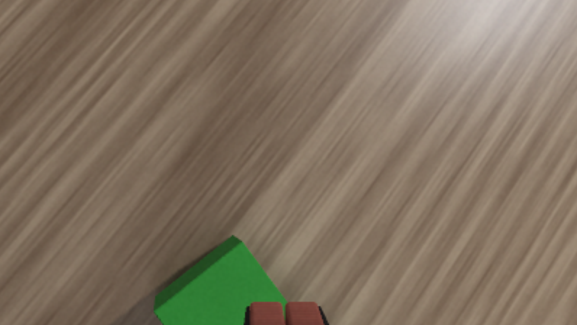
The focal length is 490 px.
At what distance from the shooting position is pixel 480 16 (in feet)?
0.852

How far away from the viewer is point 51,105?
205 mm

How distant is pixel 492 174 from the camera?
10.04 inches

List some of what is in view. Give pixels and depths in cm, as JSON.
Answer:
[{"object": "block", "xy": [215, 308], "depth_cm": 19.0}]

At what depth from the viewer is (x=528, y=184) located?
0.851 ft

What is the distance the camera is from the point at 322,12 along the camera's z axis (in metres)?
0.239

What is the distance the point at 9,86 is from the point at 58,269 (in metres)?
0.083

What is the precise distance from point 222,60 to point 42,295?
130 millimetres

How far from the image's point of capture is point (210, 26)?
22.5 cm

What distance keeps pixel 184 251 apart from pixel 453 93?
6.00 inches

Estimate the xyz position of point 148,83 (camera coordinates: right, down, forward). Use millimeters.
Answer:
(-64, -36, 216)

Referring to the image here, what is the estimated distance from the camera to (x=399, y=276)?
0.240m

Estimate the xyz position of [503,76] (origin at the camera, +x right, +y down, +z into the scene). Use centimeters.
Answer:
(10.9, -4.5, 26.0)

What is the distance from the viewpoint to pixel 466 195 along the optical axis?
0.823 feet
